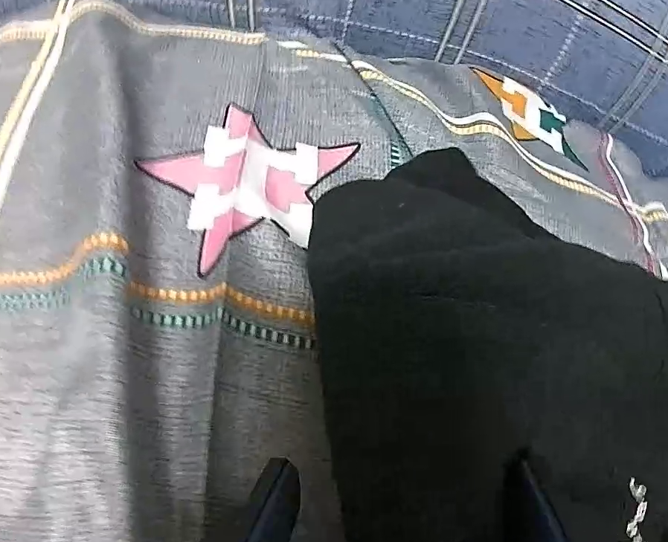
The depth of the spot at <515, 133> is 11 in.
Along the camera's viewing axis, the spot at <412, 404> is 5 in out.
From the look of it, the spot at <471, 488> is 4 in from the camera.
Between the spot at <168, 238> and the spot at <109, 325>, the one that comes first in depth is the spot at <109, 325>.
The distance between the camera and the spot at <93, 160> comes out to 7 in.
